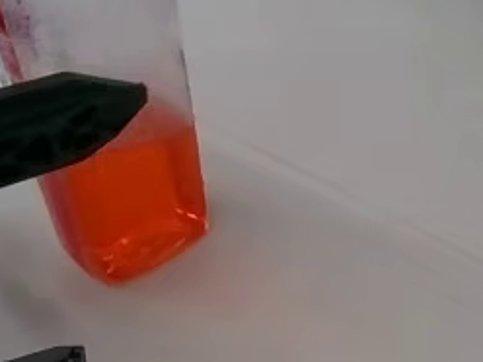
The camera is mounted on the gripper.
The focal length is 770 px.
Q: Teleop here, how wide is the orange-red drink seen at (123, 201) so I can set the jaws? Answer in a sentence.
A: Side to side, the width of the orange-red drink seen at (123, 201) is about 6.0 centimeters.
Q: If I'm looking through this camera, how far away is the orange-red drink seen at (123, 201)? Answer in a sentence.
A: The orange-red drink seen at (123, 201) is at a depth of 27.1 centimeters.
